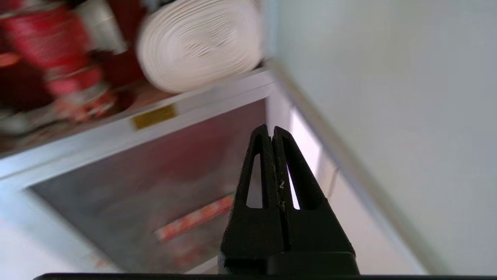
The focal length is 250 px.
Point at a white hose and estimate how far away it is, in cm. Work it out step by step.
Pixel: (200, 39)
Endpoints: (137, 48), (261, 43)
Apparent size = √((261 − 137)² + (48 − 43)²) = 124 px
Physical size ≈ 26.3 cm
Depth = focal length × physical size / apparent size = 250 × 26.3 / 124 = 53.0 cm
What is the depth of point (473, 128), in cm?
20.8
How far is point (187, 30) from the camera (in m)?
0.509
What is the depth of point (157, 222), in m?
0.750
